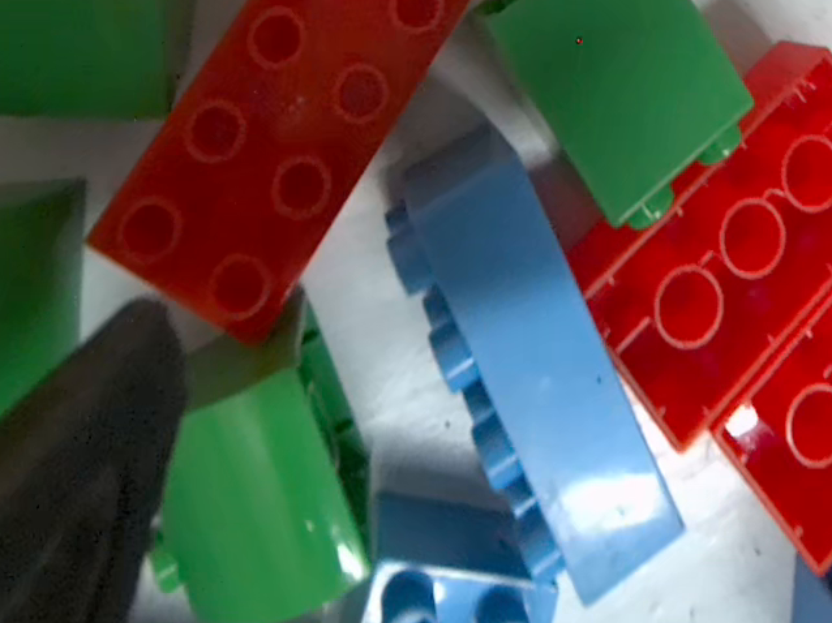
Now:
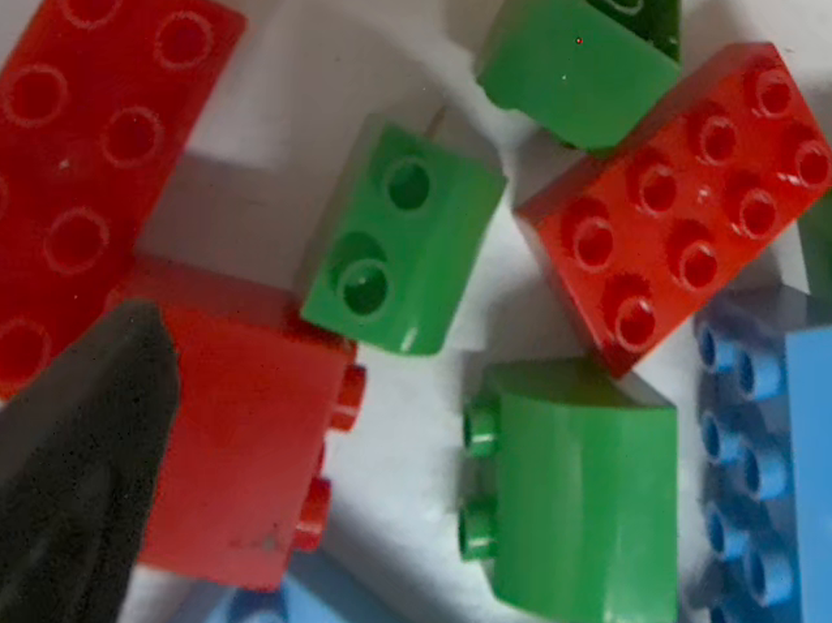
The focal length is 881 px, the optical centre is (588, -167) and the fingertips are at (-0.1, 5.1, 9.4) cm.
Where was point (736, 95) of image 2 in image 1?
out of view
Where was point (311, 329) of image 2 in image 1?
out of view
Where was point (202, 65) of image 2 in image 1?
out of view
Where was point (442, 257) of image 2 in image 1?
out of view
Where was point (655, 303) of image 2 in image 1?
[256, 251]
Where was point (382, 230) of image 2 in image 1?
out of view
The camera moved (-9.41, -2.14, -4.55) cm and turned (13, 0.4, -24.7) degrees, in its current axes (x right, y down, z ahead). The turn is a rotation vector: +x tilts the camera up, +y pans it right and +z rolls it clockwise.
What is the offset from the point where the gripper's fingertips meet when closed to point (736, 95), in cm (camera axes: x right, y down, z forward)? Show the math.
In image 1: out of view, so can't triangulate
Depth ≈ 18.8 cm
Right of the camera ≈ 3.2 cm
Down from the camera ≈ 5.2 cm
From the fingertips = (right, down, depth) - fingertips = (3.2, 5.2, 18.8) - (-0.1, 5.1, 9.4) = (3.3, 0.1, 9.4) cm
Is that point where the fingertips would close? no
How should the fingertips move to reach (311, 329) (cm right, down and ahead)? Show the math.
In image 1: out of view, so can't triangulate
Depth ≈ 14.7 cm
Right of the camera ≈ -4.6 cm
Down from the camera ≈ 7.8 cm
From the fingertips = (right, down, depth) - fingertips = (-4.6, 7.8, 14.7) - (-0.1, 5.1, 9.4) = (-4.5, 2.7, 5.3) cm
Is that point where the fingertips would close? no
